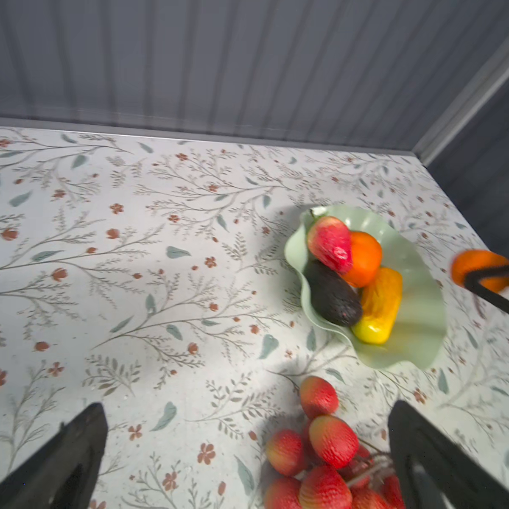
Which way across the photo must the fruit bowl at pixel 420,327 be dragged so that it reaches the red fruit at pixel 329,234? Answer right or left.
Left
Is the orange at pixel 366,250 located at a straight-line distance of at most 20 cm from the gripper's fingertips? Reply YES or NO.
NO
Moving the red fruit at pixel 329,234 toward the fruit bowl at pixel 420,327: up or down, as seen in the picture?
Down
